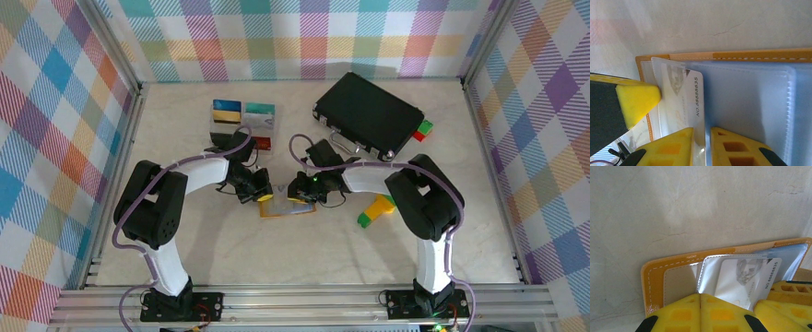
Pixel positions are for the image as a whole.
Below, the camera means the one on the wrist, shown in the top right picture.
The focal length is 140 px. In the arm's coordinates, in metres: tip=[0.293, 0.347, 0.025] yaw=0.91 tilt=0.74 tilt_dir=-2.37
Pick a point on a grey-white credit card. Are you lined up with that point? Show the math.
Grey-white credit card: pixel (690, 100)
Where the gripper would land if it went straight down: (701, 134)
Error right in the picture ~ -0.009 m
Error up in the picture ~ 0.023 m
Picture right, in the arm's axes = (cos(yaw), sin(yaw)) = (cos(0.91), sin(0.91)) = (0.614, 0.790)
Picture up, in the arm's axes = (-sin(yaw), cos(yaw)) = (-0.790, 0.614)
Move = error right * picture right + error up * picture up = -0.009 * (0.614, 0.790) + 0.023 * (-0.790, 0.614) = (-0.024, 0.007) m
Target = tip + move = (0.293, 0.347) + (-0.024, 0.007) = (0.269, 0.354) m
Length of the move = sqrt((-0.024)**2 + 0.007**2) = 0.025 m
Lined up (within 0.02 m)? 0.025 >= 0.02, so no
